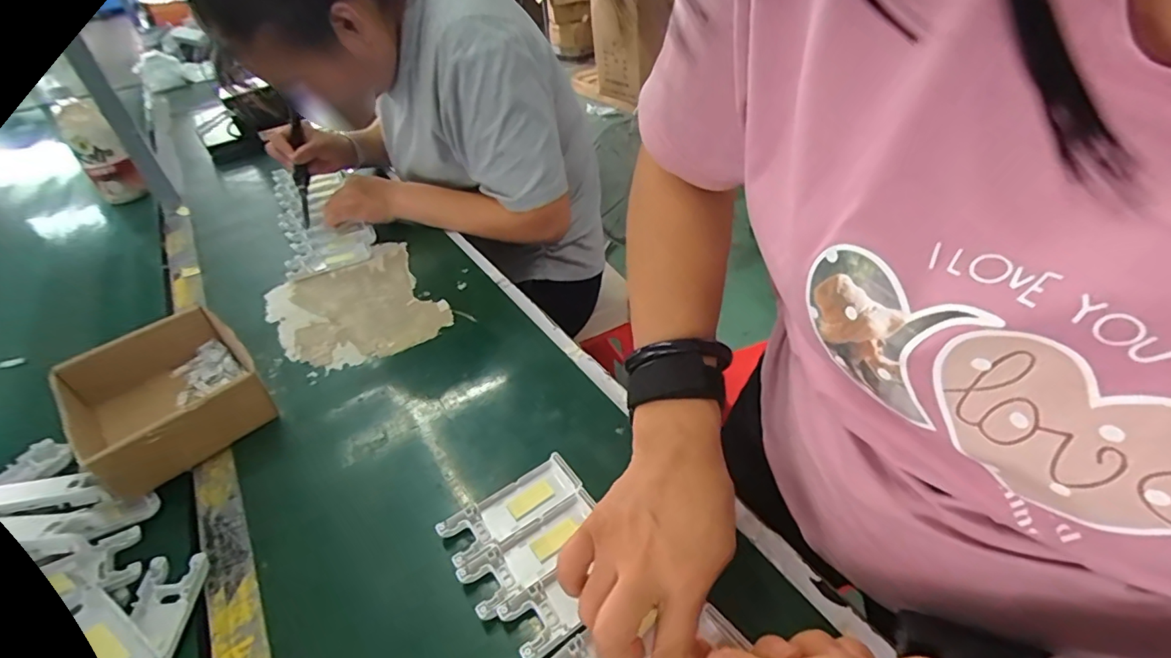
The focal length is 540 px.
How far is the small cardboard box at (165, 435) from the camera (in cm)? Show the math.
Edge pixels: (70, 446), (250, 355)
Physical size ≈ 18.6 cm
Size in the image = √((250 − 70)² + (446 − 355)²) = 202 px
Distance = focal length × physical size / size in the image = 540 × 18.6 / 202 = 49.7 cm
